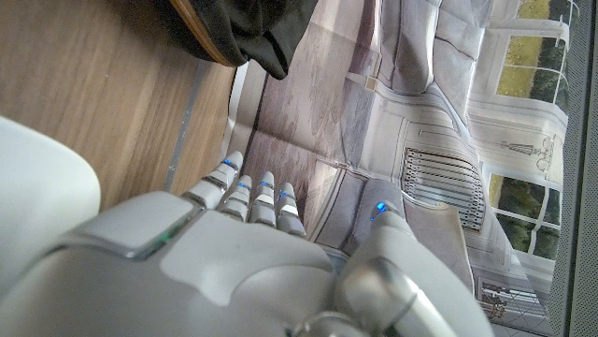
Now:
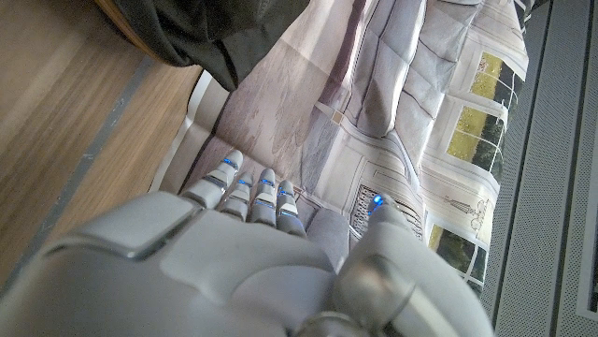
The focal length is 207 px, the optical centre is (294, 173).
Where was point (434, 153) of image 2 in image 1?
[481, 97]
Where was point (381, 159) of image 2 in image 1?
[424, 116]
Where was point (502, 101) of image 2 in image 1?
[560, 18]
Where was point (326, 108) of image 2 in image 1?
[358, 76]
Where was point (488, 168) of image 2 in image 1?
[551, 100]
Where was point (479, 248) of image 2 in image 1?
[551, 190]
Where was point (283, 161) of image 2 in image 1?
[324, 140]
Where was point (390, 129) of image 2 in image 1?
[429, 83]
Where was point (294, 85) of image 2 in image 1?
[323, 61]
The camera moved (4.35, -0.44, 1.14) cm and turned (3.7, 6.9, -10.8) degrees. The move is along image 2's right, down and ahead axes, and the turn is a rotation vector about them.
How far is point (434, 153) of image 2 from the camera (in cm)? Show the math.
Same point in image 1: (481, 97)
Lens distortion: small, but non-square pixels can throw off triangulation
Depth by eye ~ 62.4 cm
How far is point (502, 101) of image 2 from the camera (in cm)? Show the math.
Same point in image 1: (560, 18)
Lens distortion: small, but non-square pixels can throw off triangulation
Depth by eye ~ 62.8 cm
